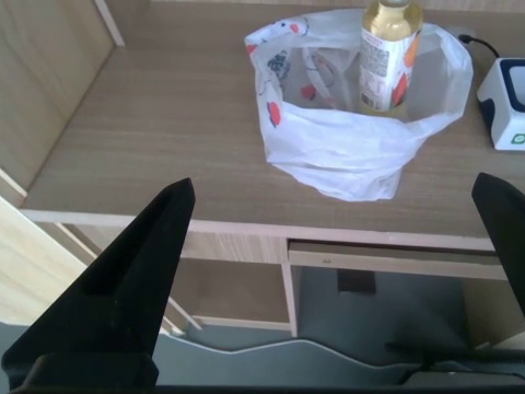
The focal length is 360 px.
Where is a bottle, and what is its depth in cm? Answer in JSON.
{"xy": [392, 22], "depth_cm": 39.3}
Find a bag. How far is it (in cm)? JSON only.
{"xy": [343, 149], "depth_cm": 38.0}
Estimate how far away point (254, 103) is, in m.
0.518
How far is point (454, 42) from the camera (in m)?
0.467
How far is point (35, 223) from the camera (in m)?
0.465
